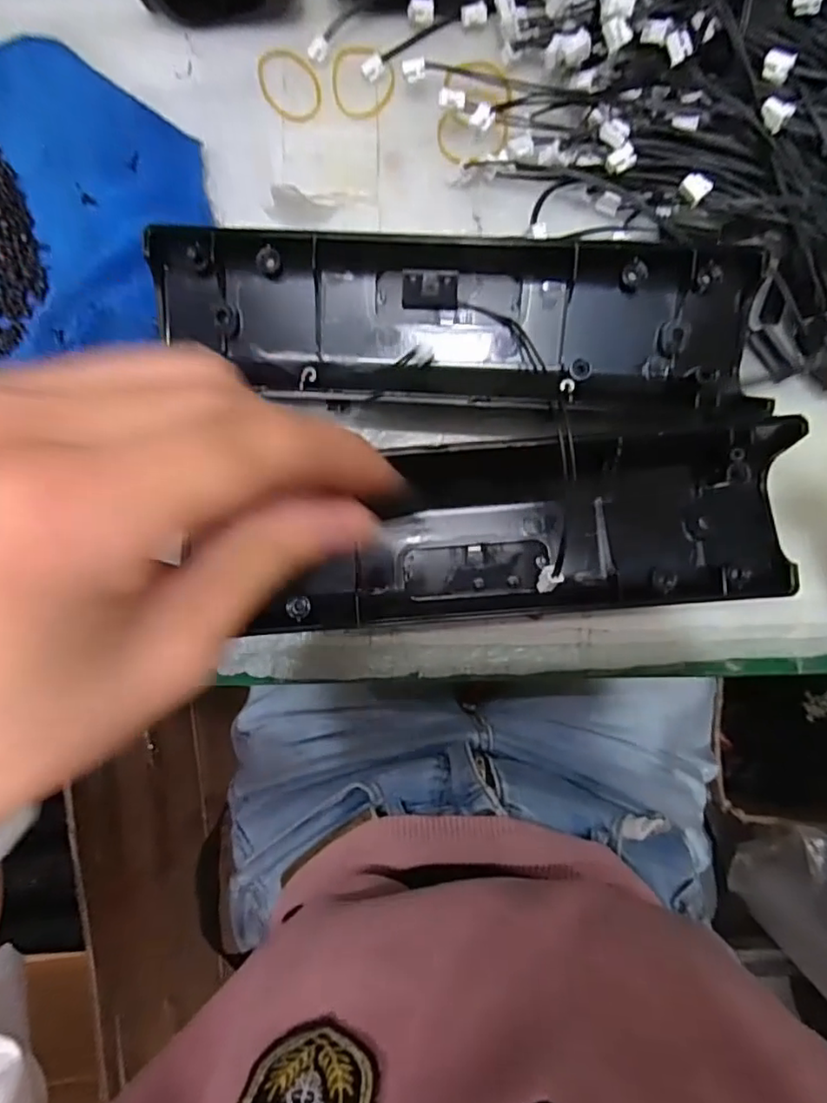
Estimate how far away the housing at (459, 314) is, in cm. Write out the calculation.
Endpoints: (161, 314), (745, 334)
Real size ≈ 23.7 cm
Size in the image = √((745 − 161)² + (334 − 314)²) = 584 px
Focal length ≈ 600 px
Depth = focal length × real size / size in the image = 600 × 23.7 / 584 = 24.3 cm
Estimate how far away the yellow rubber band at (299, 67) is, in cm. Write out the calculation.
Endpoints: (290, 49), (290, 123)
Real size ≈ 3.2 cm
Size in the image = 123 − 49 = 74 px
Depth = focal length × real size / size in the image = 600 × 3.2 / 74 = 25.9 cm
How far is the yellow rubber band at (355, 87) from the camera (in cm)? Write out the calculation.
Endpoints: (361, 45), (361, 121)
Real size ≈ 3.3 cm
Size in the image = 121 − 45 = 76 px
Depth = focal length × real size / size in the image = 600 × 3.3 / 76 = 26.1 cm
